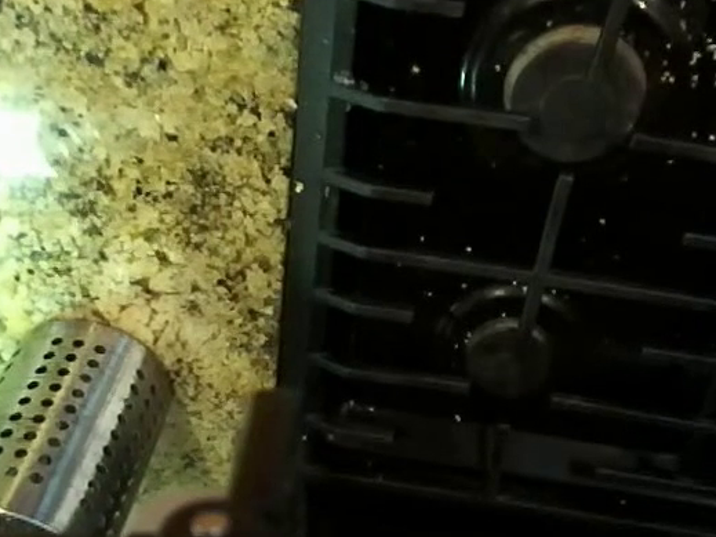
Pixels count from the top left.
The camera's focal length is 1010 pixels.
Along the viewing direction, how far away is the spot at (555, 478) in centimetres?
76.2

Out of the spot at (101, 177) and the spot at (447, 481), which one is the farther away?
spot at (447, 481)

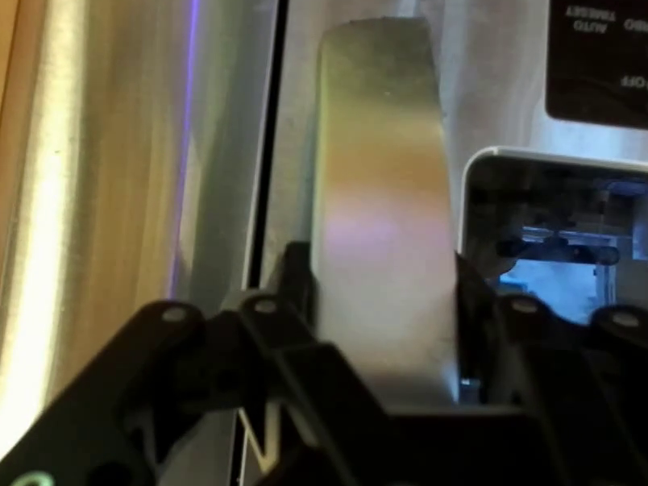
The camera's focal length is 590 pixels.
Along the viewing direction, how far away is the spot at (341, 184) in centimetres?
16.0

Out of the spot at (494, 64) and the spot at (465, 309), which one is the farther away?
spot at (494, 64)

